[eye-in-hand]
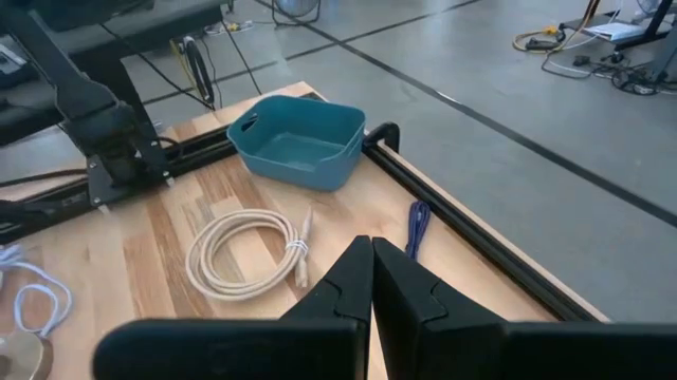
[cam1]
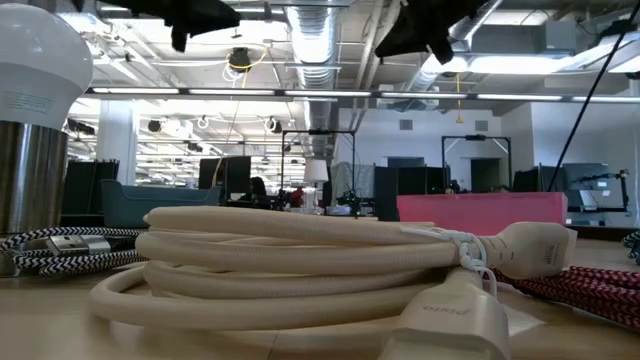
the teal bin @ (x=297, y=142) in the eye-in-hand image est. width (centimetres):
21.9
